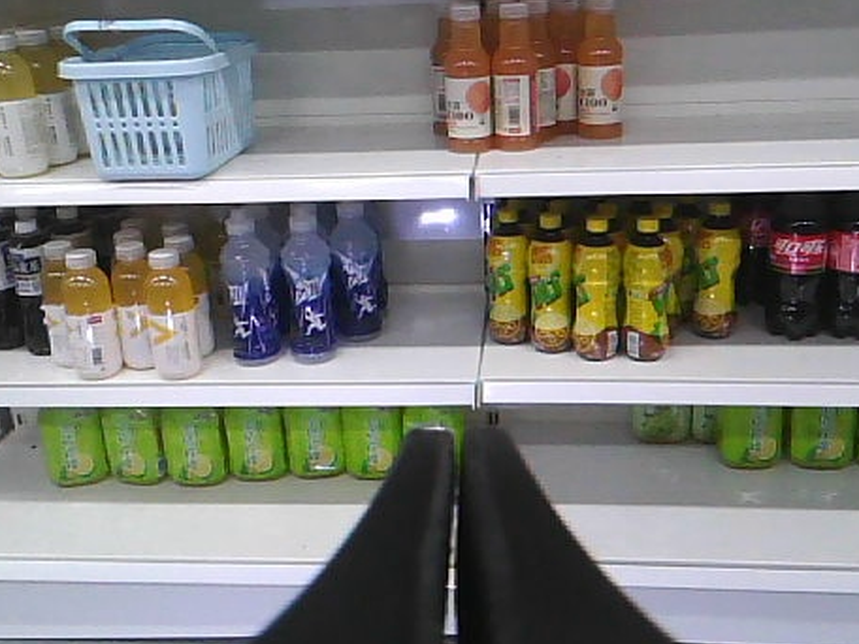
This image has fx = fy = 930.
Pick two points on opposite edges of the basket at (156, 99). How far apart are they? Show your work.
Real size ≈ 24.3 cm
Edges: (78, 99), (251, 99)
Apparent size = 251 - 78 = 173 px
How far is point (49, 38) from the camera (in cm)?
131.1
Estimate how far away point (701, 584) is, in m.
1.17
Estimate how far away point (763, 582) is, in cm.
115.5
